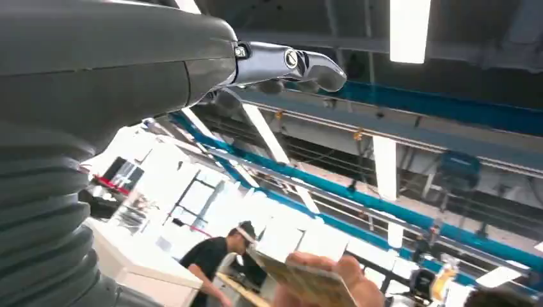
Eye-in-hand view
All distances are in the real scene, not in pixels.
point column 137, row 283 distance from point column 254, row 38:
2.5 metres
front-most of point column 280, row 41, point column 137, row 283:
point column 137, row 283
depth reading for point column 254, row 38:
2.6 metres
